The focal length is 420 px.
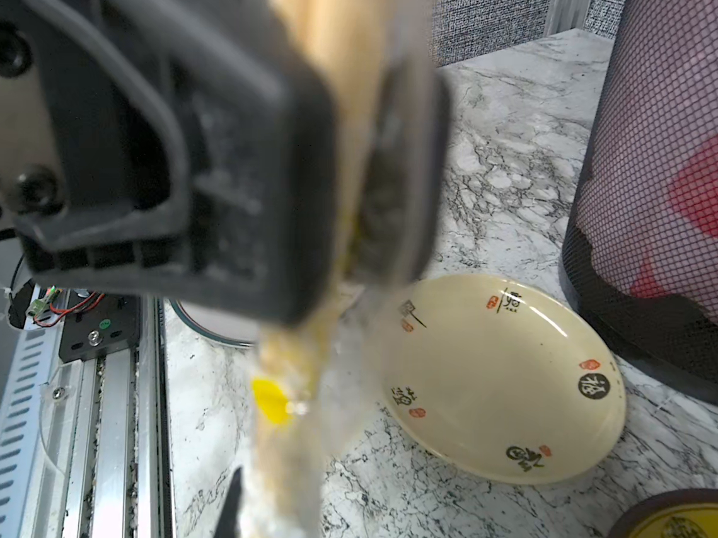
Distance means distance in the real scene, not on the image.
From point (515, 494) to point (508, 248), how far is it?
207 mm

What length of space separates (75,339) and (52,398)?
0.053 meters

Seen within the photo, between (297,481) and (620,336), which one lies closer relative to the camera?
(297,481)

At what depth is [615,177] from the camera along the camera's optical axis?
30.0cm

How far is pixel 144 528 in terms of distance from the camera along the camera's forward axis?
0.252m

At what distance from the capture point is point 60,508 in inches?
10.04

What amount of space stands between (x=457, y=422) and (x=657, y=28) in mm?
230

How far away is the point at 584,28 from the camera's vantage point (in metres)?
0.802

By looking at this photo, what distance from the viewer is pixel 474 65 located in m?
0.727

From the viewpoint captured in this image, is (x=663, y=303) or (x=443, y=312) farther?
(x=443, y=312)

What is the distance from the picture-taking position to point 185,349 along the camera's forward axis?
1.132 feet

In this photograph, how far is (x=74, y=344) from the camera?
0.338 metres

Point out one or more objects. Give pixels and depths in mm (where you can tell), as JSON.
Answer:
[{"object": "cream plate", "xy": [500, 377], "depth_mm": 327}, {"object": "crinkled clear packaging", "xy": [282, 475]}]

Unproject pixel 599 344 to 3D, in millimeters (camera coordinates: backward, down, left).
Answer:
(-328, 46, -154)

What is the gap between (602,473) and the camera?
28.9 centimetres

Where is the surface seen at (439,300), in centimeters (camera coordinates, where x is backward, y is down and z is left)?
(-36.7, 2.3, -6.0)

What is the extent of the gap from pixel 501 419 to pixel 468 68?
0.572m
